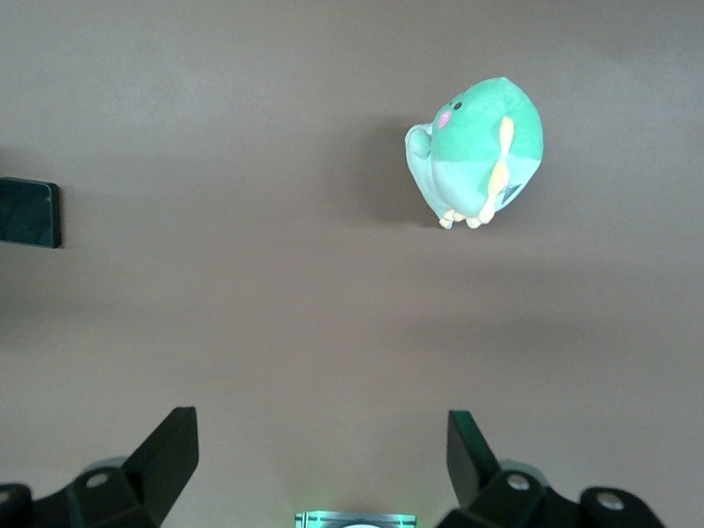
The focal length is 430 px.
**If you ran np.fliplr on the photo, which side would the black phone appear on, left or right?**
Right.

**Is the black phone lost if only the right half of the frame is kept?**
Yes.

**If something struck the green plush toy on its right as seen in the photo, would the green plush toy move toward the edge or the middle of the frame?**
The middle.

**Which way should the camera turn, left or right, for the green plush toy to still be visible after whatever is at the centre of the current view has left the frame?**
Right.

